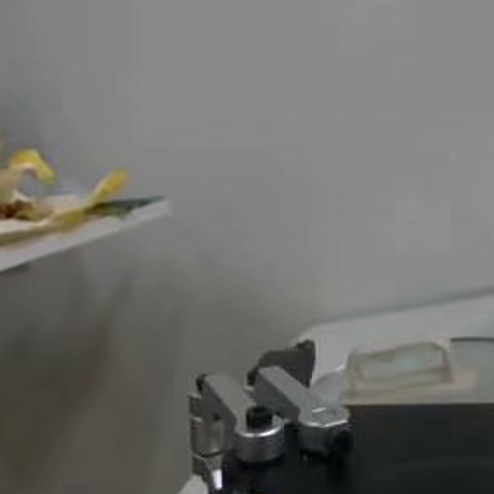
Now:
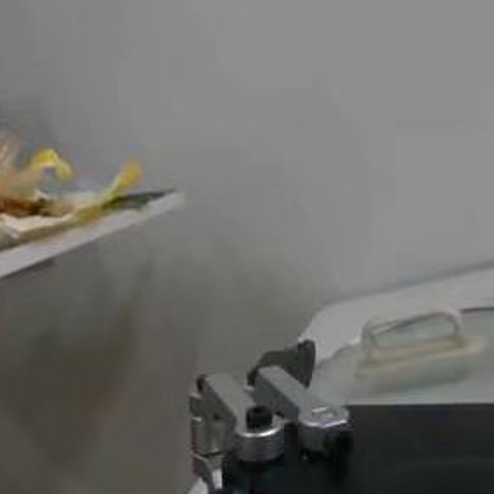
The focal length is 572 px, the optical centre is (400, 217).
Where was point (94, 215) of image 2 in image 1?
[73, 221]
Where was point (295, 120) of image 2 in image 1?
[290, 134]
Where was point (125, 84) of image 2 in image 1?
[118, 88]
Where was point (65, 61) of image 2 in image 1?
[57, 61]
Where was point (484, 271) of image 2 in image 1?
[475, 298]
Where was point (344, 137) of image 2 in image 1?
[338, 154]
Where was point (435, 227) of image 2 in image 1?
[427, 251]
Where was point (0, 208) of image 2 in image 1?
out of view
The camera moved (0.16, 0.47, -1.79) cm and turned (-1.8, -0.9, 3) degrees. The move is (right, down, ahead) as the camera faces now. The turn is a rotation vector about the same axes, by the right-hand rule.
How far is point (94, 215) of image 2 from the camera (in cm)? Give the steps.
Same point in image 1: (73, 221)
Lens distortion: small
Without the rotation = (73, 221) rotated by (1.8, 0.9, -3) degrees = (85, 220)
Parallax in x = 85 - 94 = -9 px, too small to triangulate
Depth ~ 55.0 cm
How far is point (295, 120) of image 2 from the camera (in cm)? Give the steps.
Same point in image 1: (290, 134)
Lens distortion: small
Without the rotation = (290, 134) rotated by (1.8, 0.9, -3) degrees = (294, 122)
Parallax in y = 122 - 120 = 2 px, too small to triangulate
Depth ~ 76.5 cm
